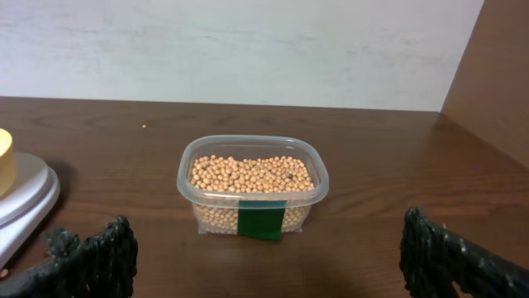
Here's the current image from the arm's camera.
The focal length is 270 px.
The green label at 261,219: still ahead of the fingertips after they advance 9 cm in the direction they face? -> Yes
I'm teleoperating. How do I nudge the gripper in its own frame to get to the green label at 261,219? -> 0.1 cm left; 10.6 cm down; 14.3 cm forward
